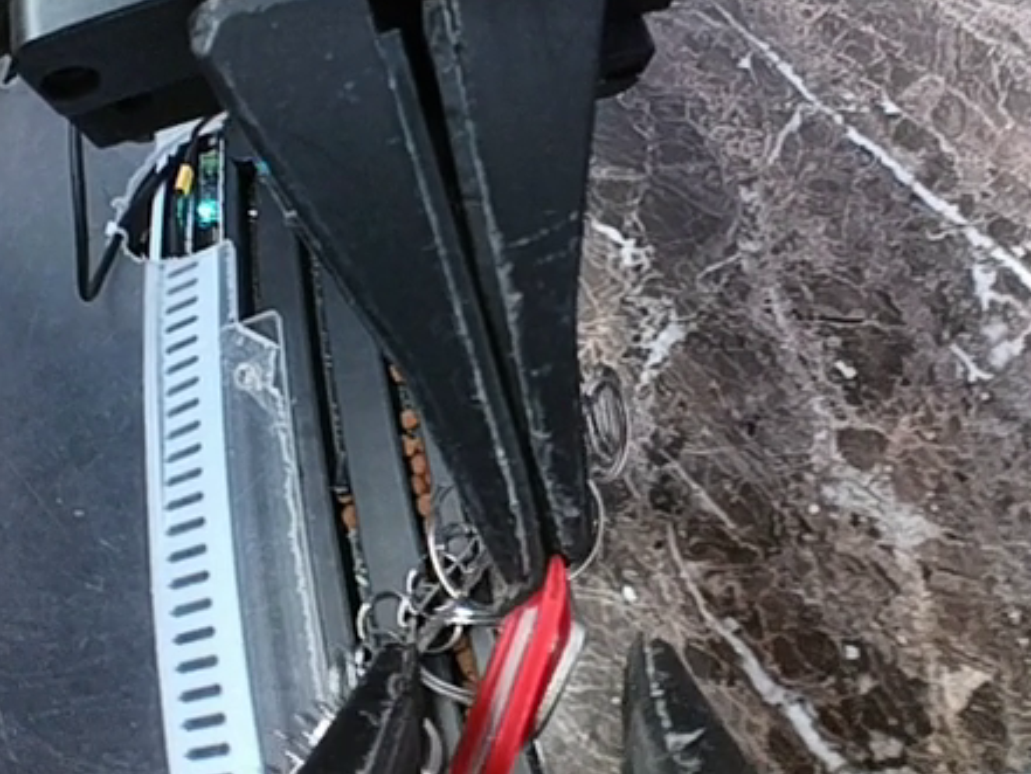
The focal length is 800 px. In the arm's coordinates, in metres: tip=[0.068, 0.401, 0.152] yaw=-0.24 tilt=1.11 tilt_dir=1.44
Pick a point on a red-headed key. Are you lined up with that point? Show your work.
Red-headed key: pixel (534, 632)
Where the gripper would land if it went straight down: (523, 677)
Gap right in the image ~ 0.005 m
Gap up in the image ~ 0.002 m
Image right, in the arm's axes = (cos(yaw), sin(yaw)) = (cos(-0.24), sin(-0.24)) = (0.971, -0.238)
Image up, in the arm's axes = (-sin(yaw), cos(yaw)) = (0.238, 0.971)
Move = gap right * image right + gap up * image up = 0.005 * (0.971, -0.238) + 0.002 * (0.238, 0.971) = (0.005, 0.001) m
Target = tip + move = (0.068, 0.401) + (0.005, 0.001) = (0.073, 0.402) m
Length of the move = sqrt(0.005**2 + 0.001**2) = 0.005 m
Lined up (within 0.02 m)? 0.005 < 0.02, so yes
